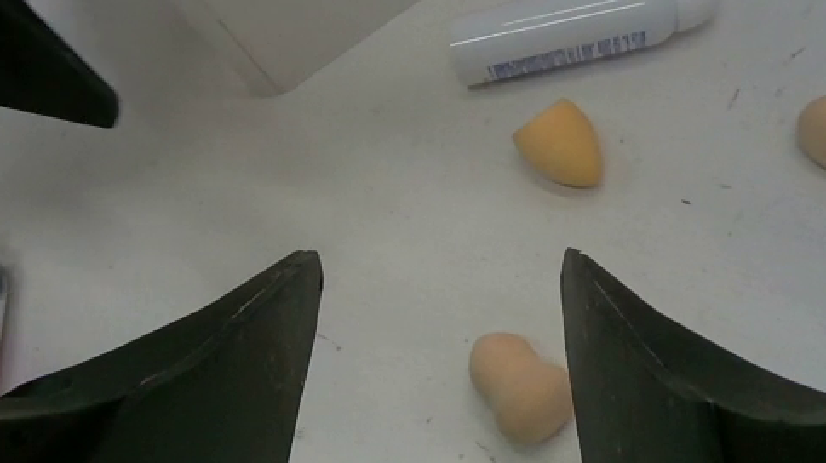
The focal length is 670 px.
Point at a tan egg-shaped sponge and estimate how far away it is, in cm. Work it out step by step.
Position in the image: (557, 142)
Edge pixels: (538, 114), (592, 187)
Apparent size = sqrt((592 - 538)**2 + (187 - 114)**2) = 91 px
Real size ~ 4.8 cm
Distance = focal length * real size / apparent size = 670 * 4.8 / 91 = 35.3 cm
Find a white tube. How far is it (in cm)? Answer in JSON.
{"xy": [622, 14], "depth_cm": 37.4}
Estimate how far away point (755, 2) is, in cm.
39.5
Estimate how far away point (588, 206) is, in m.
0.36
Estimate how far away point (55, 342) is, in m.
0.42
